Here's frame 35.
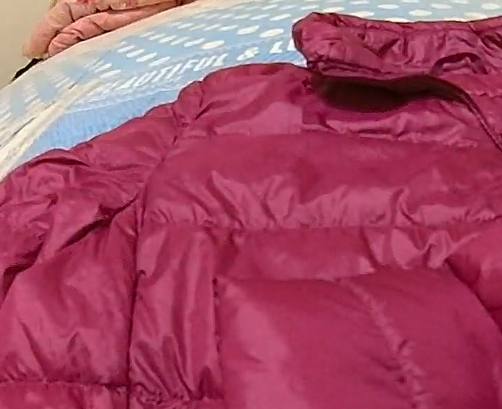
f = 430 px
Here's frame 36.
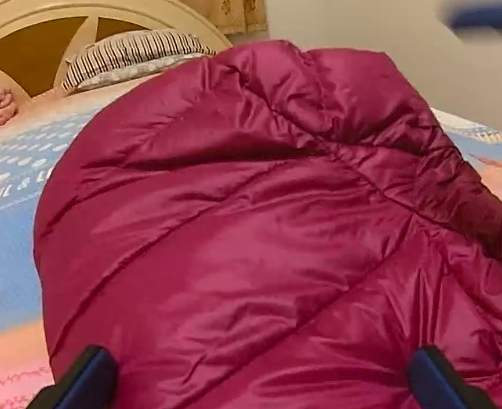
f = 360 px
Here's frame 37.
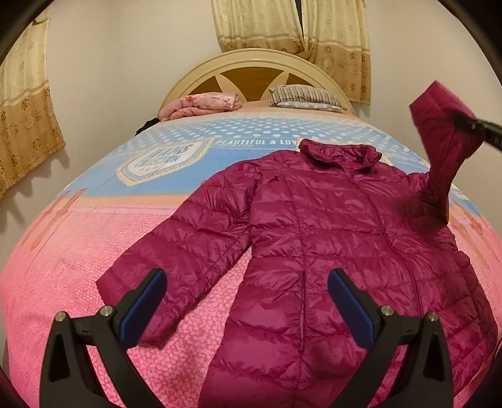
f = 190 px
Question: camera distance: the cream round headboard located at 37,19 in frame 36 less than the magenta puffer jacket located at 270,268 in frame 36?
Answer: No

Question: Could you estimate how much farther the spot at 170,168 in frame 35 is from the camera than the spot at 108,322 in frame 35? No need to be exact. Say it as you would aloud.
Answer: Six centimetres

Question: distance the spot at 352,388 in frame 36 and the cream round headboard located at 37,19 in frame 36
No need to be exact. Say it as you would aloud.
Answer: One hundred seventy-eight centimetres

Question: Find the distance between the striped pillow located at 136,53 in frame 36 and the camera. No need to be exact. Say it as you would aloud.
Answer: One hundred thirty-one centimetres

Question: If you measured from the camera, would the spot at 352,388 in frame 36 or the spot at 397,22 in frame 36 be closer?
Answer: The spot at 352,388 in frame 36

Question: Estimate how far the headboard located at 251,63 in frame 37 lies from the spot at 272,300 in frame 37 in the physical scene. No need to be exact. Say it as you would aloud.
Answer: One hundred eighty-two centimetres

